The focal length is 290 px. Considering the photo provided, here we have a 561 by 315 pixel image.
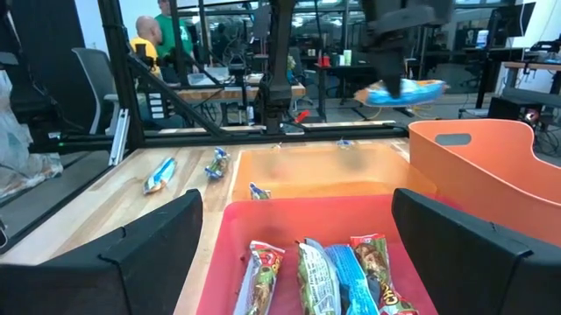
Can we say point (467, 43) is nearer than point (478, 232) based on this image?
No

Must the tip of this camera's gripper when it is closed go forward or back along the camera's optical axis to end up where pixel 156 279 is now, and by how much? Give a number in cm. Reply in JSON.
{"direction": "back", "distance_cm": 3.7}

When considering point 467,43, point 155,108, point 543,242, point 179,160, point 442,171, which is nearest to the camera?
point 543,242

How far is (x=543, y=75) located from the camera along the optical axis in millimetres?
3232

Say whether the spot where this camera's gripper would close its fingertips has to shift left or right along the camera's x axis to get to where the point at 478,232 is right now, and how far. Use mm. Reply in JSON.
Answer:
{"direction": "right", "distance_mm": 39}

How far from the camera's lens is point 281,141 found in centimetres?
74.8

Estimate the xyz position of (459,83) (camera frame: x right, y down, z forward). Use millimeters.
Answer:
(2574, -1068, 4061)

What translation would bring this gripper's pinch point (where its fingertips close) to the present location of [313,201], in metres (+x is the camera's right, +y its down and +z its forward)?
(0.027, 0.031, 0.216)

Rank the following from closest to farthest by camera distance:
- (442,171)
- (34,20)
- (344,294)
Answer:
(344,294) < (442,171) < (34,20)

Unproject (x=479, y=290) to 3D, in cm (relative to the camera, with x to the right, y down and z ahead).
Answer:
(4.8, 3.2, 6.9)

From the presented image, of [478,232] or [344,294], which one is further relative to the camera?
[344,294]

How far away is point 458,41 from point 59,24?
459.5cm

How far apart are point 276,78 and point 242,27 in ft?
7.510

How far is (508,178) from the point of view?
44.8cm

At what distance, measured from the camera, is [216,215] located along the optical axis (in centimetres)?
43.7

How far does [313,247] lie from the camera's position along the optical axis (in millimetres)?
296

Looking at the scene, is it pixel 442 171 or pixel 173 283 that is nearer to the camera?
pixel 173 283

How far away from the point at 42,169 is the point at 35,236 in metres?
2.918

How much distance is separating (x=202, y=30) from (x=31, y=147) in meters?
1.880

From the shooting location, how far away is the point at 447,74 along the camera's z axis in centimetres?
403.8

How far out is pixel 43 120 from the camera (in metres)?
0.718

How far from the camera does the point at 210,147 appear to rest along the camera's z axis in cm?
72.9

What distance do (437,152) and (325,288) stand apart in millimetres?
209

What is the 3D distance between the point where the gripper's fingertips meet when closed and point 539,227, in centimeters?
22.9

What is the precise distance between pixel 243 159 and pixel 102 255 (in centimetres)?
43.4

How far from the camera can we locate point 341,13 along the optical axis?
3630 millimetres

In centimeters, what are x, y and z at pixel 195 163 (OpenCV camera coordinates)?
(-18.8, 1.2, 63.2)
